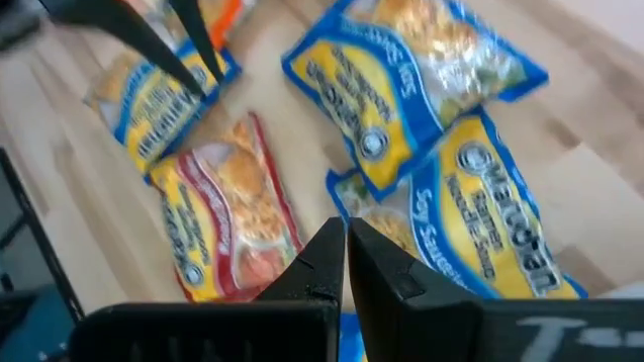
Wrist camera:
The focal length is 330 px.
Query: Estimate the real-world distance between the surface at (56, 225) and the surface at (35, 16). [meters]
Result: 0.288
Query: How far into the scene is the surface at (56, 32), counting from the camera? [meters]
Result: 0.382
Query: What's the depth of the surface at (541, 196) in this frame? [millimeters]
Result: 207
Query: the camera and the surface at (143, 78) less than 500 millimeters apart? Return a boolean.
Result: true
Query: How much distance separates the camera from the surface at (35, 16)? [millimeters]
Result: 171
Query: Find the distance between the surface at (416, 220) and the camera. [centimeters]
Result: 20.5
